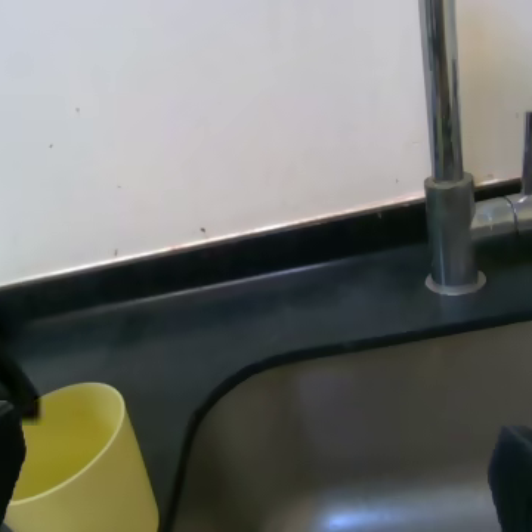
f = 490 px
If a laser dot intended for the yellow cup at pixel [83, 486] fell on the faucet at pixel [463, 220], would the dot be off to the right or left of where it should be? right
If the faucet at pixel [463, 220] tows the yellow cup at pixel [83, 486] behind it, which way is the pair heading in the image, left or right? right
